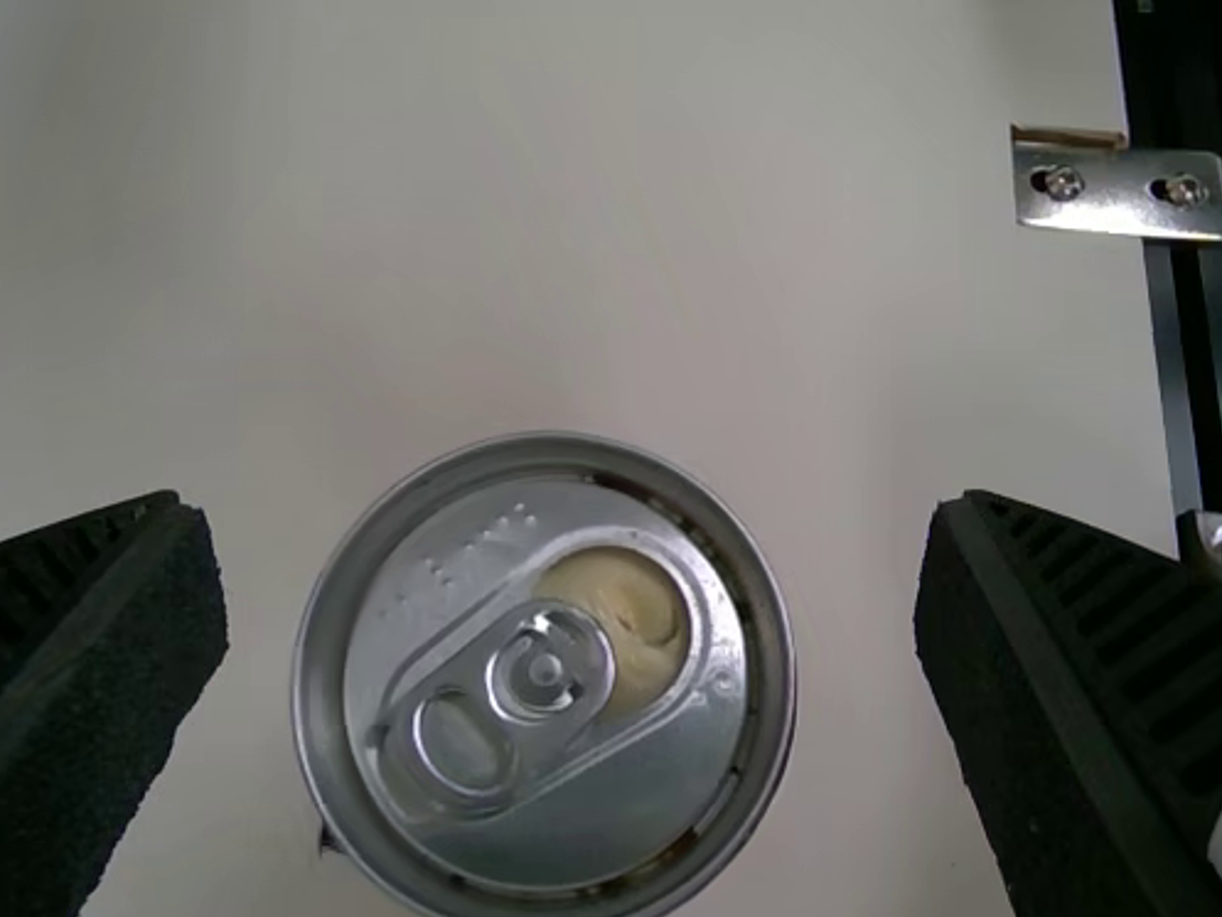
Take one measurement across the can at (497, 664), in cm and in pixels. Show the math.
Real span ≈ 13.2 cm
Edges: (320, 576), (769, 801)
Span in pixels = √((769 - 320)² + (801 - 576)²) = 502 px
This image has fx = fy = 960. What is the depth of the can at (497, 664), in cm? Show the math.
Distance = focal length × real span / span in pixels = 960 × 13.2 / 502 = 25.2 cm
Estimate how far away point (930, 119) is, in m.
0.321
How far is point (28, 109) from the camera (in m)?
0.312
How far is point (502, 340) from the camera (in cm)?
28.8
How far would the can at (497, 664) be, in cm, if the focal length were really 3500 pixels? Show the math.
Distance = focal length × real span / span in pixels = 3500 × 13.2 / 502 = 92.0 cm
